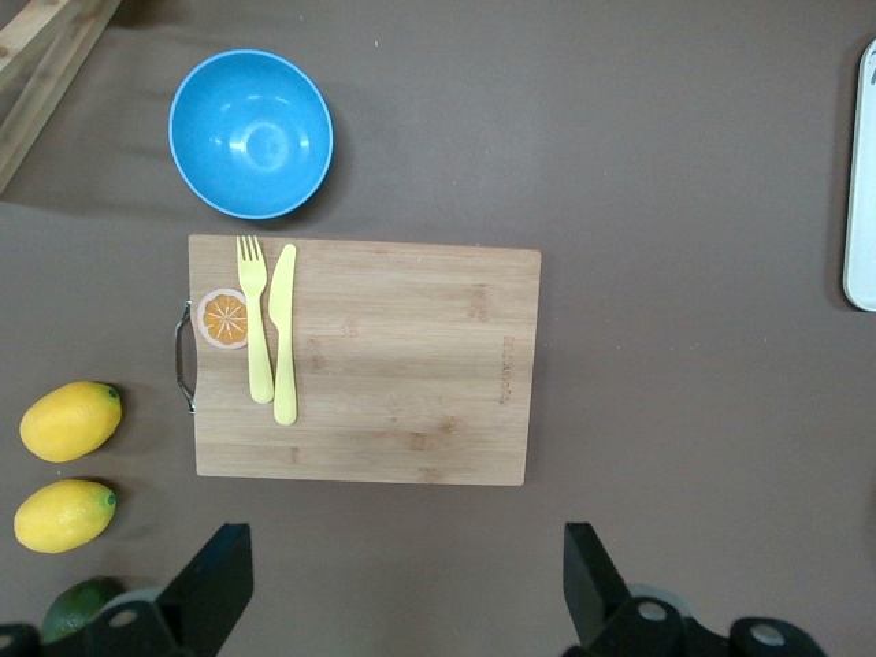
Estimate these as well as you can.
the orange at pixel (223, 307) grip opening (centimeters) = 5
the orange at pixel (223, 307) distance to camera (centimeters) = 49
